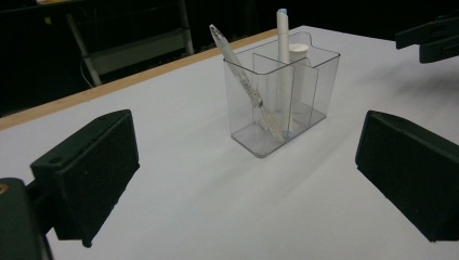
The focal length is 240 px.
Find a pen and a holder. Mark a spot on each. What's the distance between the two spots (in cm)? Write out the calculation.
Pen: pixel (222, 43), depth ≈ 23.1 cm
Holder: pixel (293, 85), depth ≈ 23.5 cm
Offset in the image plane ≈ 8.2 cm
Depth offset = 23.5 - 23.1 = 0.4 cm
Total distance = sqrt(offset in the image plane^2 + depth offset^2) = sqrt(8.2^2 + 0.4^2) = 8.2 cm
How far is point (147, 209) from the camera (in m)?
0.22
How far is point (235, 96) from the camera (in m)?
0.25
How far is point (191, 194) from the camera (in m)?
0.23
